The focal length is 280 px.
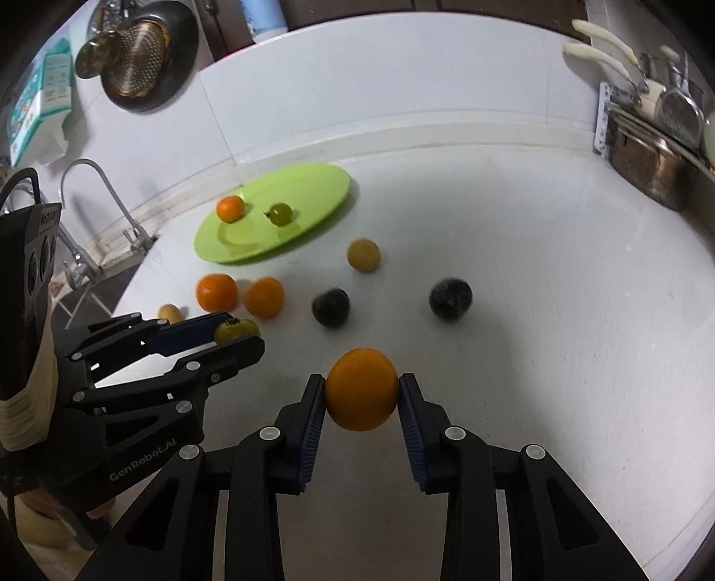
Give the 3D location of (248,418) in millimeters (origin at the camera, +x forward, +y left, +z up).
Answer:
(164, 76, -75)

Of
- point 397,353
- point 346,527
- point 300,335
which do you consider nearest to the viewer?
point 346,527

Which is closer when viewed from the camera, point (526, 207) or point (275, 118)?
point (526, 207)

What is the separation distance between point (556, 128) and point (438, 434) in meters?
0.555

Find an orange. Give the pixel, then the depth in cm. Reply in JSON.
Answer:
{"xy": [361, 389], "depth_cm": 10.1}

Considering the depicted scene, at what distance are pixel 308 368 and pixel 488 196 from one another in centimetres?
26.2

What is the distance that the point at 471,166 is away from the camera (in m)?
0.323

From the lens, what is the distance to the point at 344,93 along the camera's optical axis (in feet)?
1.079

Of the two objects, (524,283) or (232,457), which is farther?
(524,283)

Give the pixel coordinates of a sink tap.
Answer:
(118, 200)

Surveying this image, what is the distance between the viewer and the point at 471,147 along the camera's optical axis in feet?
1.219

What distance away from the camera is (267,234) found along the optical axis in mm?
293

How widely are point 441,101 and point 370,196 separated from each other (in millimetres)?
231

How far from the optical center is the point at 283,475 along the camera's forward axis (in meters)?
0.062

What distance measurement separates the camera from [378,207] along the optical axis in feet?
0.951

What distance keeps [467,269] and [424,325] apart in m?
0.065

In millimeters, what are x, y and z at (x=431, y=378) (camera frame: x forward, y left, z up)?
(160, -42, -43)

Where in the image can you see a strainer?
(133, 67)

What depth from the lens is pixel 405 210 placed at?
0.277 metres

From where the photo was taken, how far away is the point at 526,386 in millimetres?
141
